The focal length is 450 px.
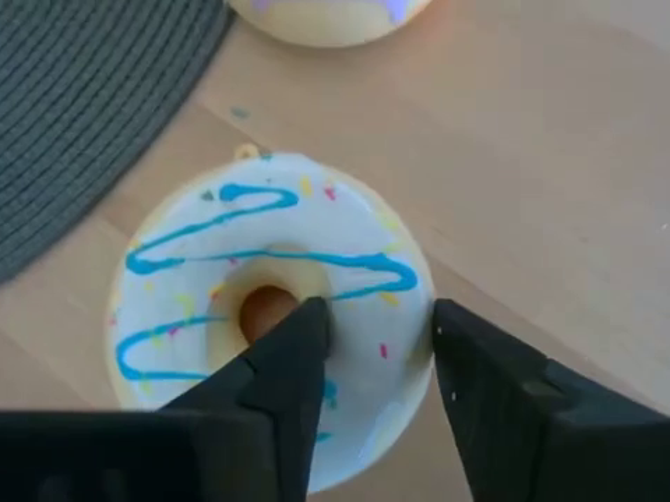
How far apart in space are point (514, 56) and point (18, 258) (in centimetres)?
16.7

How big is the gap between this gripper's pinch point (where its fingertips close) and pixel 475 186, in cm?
5.4

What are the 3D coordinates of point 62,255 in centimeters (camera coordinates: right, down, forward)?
(-8.6, 0.2, 14.4)

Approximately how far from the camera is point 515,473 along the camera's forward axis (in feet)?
0.23

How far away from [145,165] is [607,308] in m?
0.14

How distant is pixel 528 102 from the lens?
0.449 ft

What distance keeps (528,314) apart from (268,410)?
91 millimetres

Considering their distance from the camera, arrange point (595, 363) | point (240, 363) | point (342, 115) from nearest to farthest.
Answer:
point (240, 363) → point (595, 363) → point (342, 115)

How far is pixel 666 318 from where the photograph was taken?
0.12 metres

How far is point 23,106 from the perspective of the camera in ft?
0.50

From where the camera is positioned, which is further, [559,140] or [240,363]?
[559,140]

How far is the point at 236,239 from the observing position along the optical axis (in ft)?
0.33

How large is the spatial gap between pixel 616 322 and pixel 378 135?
85mm

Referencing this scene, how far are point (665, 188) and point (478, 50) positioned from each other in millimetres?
68

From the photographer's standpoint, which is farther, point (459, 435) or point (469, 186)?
point (469, 186)

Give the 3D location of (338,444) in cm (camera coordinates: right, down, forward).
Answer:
(0.1, 4.2, 9.8)

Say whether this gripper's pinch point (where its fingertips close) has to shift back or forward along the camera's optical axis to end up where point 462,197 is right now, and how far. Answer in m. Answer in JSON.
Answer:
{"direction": "forward", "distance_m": 0.024}

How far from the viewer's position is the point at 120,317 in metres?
0.10

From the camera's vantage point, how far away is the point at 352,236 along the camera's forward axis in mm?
100

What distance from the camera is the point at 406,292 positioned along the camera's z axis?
0.10m

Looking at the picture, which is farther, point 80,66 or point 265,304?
point 80,66

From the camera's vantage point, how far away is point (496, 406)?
0.244 feet

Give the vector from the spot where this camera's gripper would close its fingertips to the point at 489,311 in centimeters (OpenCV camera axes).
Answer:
(3.1, -0.1, 1.8)

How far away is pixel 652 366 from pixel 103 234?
0.16 metres

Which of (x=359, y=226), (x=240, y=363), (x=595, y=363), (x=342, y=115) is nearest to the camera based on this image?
(x=240, y=363)

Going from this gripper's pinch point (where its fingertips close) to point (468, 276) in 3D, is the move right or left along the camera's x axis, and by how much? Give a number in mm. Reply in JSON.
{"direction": "right", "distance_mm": 26}

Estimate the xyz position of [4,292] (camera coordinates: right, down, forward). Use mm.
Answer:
(-104, 13, 143)
